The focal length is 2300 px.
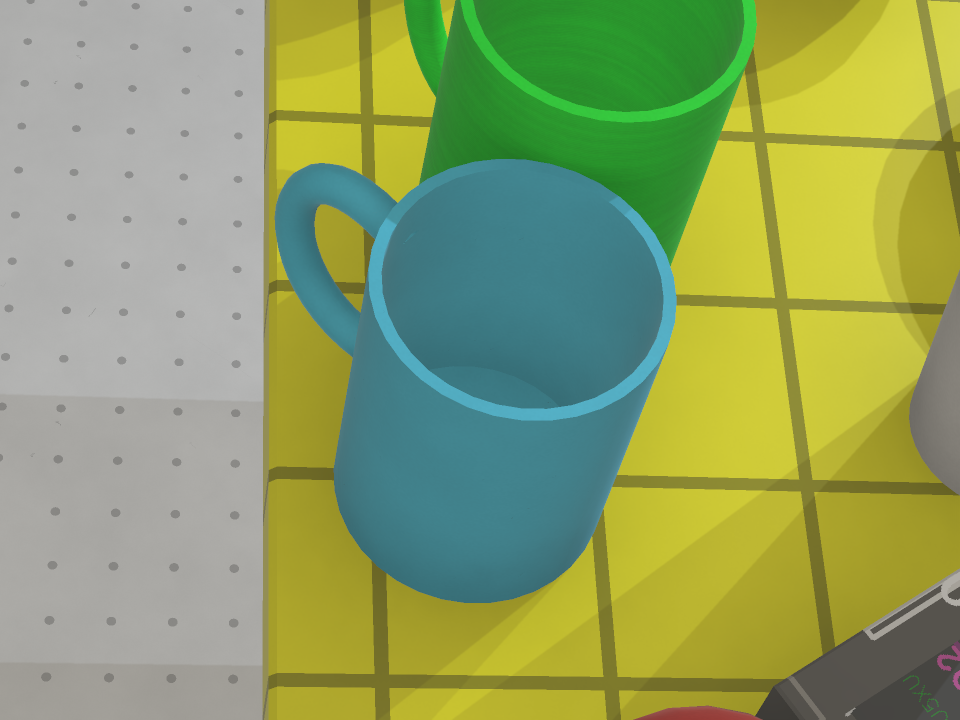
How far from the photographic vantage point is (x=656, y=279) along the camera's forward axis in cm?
52.6

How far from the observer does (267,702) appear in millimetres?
562

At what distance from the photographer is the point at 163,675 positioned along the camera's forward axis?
137.0 centimetres

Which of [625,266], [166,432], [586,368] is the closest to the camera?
[625,266]

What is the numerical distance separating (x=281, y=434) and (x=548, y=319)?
0.249ft

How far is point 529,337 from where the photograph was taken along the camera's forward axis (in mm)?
591

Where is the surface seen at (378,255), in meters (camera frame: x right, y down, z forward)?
(-0.023, -0.023, 0.515)

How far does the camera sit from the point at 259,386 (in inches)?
58.33

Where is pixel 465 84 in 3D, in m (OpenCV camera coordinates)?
(-0.003, -0.065, 0.541)

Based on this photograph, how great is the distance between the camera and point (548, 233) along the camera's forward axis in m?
0.553

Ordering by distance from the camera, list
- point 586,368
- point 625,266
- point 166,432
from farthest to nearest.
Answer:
point 166,432 → point 586,368 → point 625,266

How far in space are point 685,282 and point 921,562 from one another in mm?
101

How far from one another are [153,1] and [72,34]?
0.212ft

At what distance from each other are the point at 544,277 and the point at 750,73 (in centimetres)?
14.4

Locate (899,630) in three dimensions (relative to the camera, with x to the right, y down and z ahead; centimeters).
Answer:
(10.0, 6.4, 54.7)

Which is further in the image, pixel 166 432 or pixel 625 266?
pixel 166 432

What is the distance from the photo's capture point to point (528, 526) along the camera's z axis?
0.544 metres

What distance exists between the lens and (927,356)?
610mm

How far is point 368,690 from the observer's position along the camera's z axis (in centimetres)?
56.1

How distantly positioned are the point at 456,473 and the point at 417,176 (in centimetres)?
14.4

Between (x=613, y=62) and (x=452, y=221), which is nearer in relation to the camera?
(x=452, y=221)

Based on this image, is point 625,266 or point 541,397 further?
point 541,397
